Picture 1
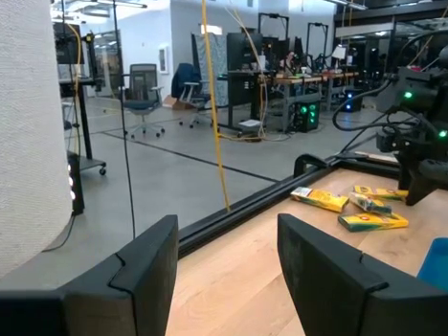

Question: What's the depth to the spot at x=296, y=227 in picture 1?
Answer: ~0.093 metres.

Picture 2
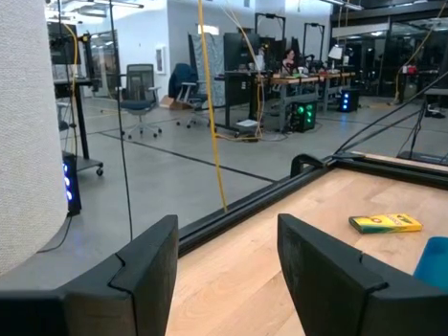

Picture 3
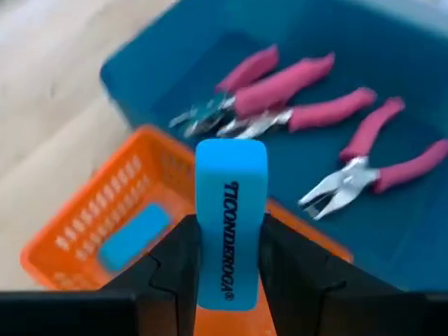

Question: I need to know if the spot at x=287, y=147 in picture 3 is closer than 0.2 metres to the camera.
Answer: No.

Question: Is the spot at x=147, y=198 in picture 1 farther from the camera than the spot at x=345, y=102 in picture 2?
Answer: No.

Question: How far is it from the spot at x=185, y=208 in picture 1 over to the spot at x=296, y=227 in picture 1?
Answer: ~2.355 metres.

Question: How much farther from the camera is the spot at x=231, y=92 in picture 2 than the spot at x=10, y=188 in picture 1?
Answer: 4.548 metres.

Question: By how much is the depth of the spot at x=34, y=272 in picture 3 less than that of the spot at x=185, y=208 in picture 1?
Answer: 2.246 metres.

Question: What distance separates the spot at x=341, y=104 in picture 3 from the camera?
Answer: ~0.278 metres.

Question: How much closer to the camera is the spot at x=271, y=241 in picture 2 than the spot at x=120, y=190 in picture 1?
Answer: 2.229 metres.

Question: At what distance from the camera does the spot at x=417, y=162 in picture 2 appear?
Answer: ~0.789 metres.

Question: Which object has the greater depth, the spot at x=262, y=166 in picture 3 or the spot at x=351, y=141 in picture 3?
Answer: The spot at x=351, y=141 in picture 3.

